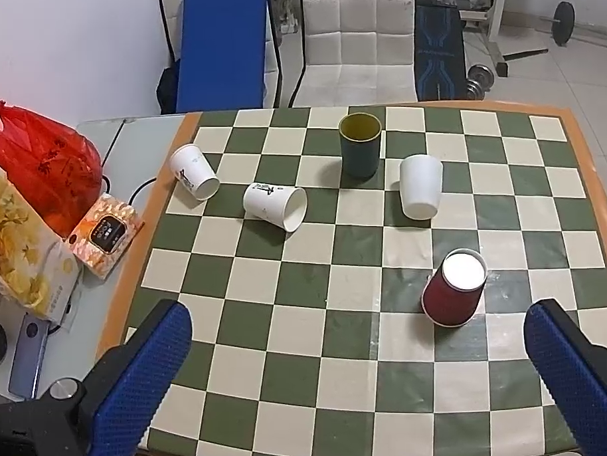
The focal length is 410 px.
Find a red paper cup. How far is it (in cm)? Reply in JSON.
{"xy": [453, 288], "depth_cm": 48.8}
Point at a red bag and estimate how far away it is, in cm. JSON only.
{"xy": [38, 157], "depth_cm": 57.3}
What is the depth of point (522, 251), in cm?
62.6
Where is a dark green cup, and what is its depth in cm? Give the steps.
Location: (359, 144)
Edge pixels: (360, 112), (360, 181)
Span in the image = 181 - 112 = 69 px
True span ~ 12.0 cm
Depth = focal length * true span / span in the image = 410 * 12.0 / 69 = 71.3 cm
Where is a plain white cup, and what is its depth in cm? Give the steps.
Location: (420, 187)
Edge pixels: (421, 154), (421, 220)
Span in the image = 220 - 154 = 66 px
True span ~ 10.7 cm
Depth = focal length * true span / span in the image = 410 * 10.7 / 66 = 66.5 cm
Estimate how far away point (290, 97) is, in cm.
136.3
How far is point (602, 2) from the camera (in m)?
2.271
